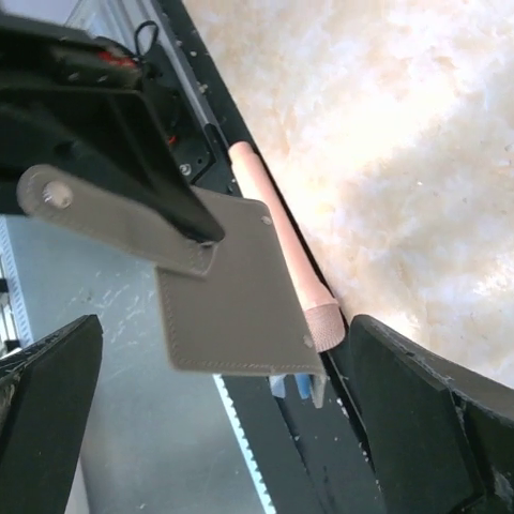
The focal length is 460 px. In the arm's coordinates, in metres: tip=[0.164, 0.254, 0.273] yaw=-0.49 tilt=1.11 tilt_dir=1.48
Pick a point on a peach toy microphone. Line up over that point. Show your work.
Peach toy microphone: at (252, 177)
Spot straight below the gripper: (444, 314)
Gap right in the image ≈ -0.177 m
Gap up in the image ≈ 0.137 m
Image right, in the arm's axes = (cos(yaw), sin(yaw)) = (cos(-0.49), sin(-0.49)) = (0.882, -0.471)
Image up, in the arm's axes = (-sin(yaw), cos(yaw)) = (0.471, 0.882)
Move = gap right · image right + gap up · image up = -0.177 · (0.882, -0.471) + 0.137 · (0.471, 0.882) = (-0.092, 0.204) m
Target = tip + move = (0.164, 0.254) + (-0.092, 0.204) = (0.072, 0.458) m
Length of the move = √((-0.092)² + 0.204²) = 0.224 m
Lined up already (within 0.02 m)? 0.224 ≥ 0.02, so no
